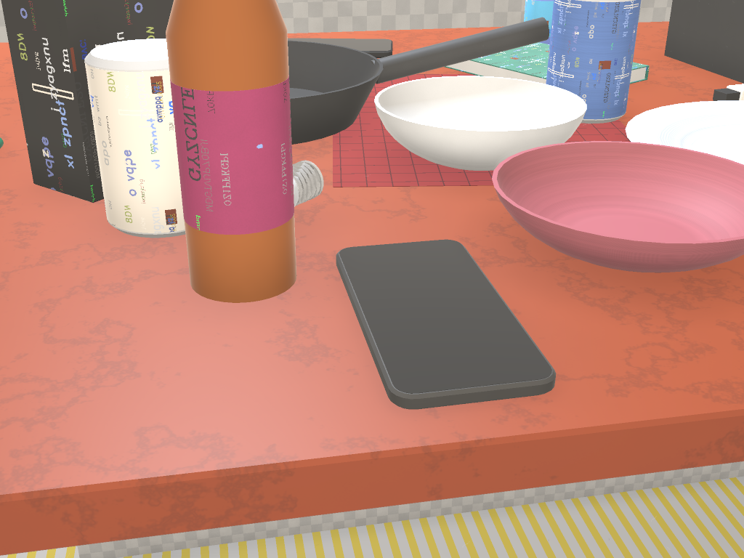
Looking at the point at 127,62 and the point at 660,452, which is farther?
the point at 127,62

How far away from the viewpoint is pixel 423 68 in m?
0.81

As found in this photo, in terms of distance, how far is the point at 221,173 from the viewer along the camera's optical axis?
437 mm

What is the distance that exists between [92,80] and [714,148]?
1.570ft

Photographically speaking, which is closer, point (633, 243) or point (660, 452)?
point (660, 452)

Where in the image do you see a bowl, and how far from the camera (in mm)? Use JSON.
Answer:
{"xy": [628, 203], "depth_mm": 585}

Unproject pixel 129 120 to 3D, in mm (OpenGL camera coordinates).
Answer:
(-142, 93, -510)

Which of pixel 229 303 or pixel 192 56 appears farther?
pixel 229 303

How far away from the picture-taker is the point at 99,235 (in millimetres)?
551

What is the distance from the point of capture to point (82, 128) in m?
0.58

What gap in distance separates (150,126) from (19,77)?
5.77 inches

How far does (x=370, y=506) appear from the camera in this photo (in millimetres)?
364

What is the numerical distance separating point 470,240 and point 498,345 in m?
0.14

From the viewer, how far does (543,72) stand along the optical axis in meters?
0.89

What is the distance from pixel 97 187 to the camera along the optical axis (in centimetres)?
59.9

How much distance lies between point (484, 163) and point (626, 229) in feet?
0.41

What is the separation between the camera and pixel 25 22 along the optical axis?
1.866ft

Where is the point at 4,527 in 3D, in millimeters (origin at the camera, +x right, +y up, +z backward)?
(-141, -95, -334)

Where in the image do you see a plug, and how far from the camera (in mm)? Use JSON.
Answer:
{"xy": [729, 93], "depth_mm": 812}
